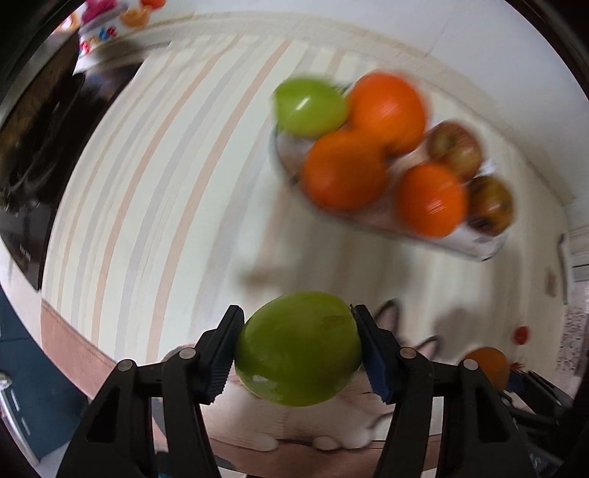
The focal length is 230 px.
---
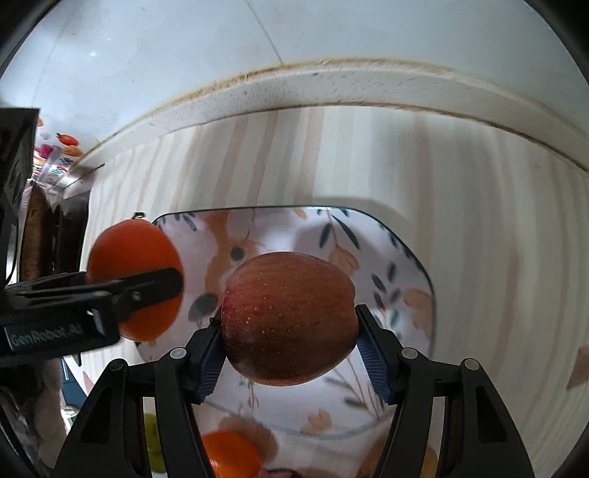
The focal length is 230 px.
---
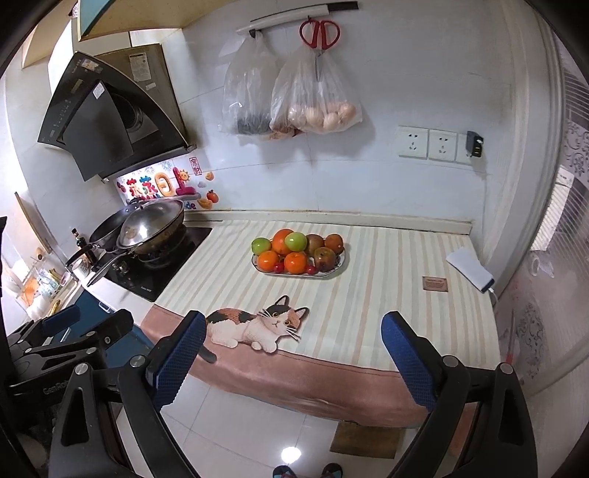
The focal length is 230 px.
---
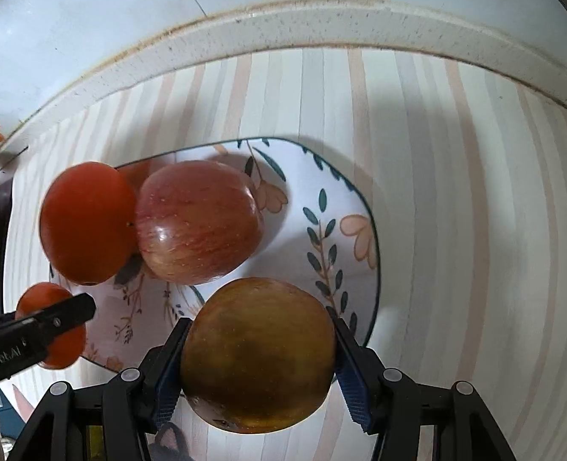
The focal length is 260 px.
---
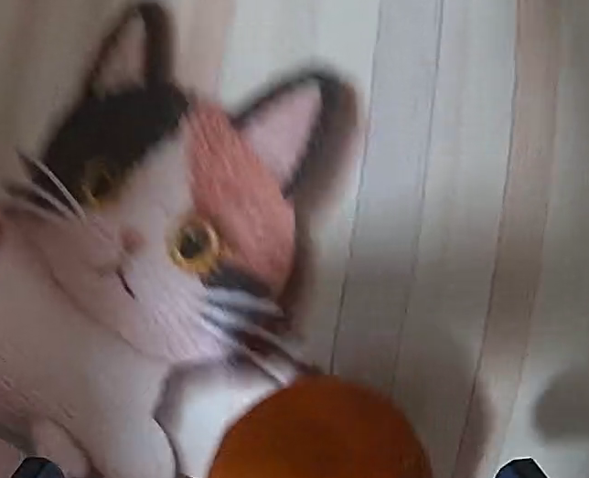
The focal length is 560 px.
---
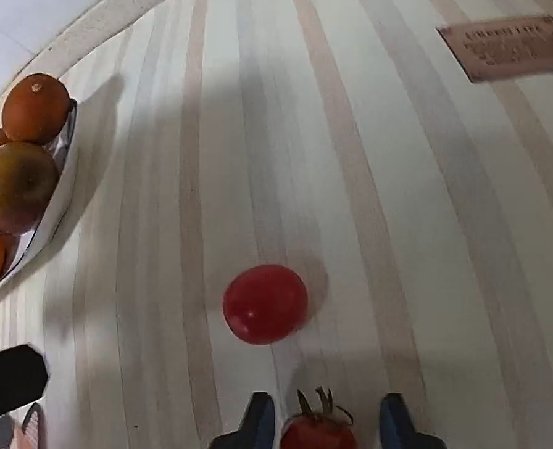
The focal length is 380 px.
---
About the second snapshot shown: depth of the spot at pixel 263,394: 14.9 cm
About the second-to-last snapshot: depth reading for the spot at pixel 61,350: 18.5 cm
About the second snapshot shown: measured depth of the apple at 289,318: 7.9 cm
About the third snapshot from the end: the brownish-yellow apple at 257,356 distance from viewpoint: 6.9 cm
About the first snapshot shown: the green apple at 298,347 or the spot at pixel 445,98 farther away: The spot at pixel 445,98
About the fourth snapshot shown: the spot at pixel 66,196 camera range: 11.6 cm
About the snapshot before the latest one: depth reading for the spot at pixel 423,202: 14.8 cm
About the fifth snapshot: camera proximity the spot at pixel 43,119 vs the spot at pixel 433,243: The spot at pixel 433,243
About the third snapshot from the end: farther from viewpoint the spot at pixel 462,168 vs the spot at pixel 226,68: The spot at pixel 226,68
